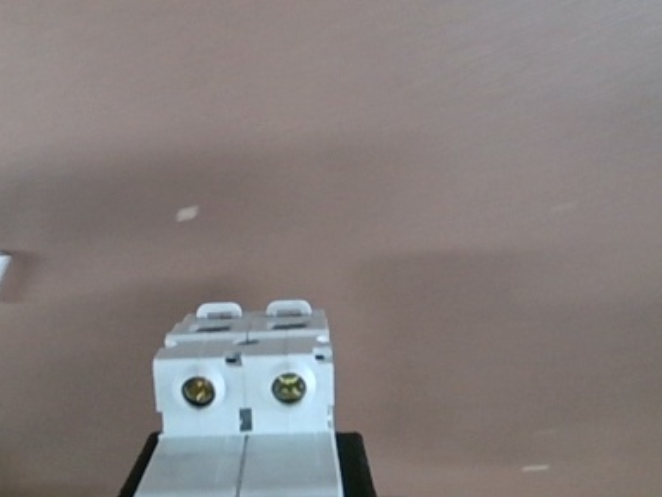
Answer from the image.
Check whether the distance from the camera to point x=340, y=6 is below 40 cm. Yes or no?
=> Yes.
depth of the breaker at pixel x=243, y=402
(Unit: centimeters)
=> About 13.2 cm.
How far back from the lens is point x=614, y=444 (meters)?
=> About 0.249 m.
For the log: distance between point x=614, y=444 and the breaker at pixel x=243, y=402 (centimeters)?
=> About 17.2 cm.
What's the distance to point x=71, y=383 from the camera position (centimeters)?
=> About 25.0 cm.
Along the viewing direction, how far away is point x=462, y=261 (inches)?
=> About 9.3 in.
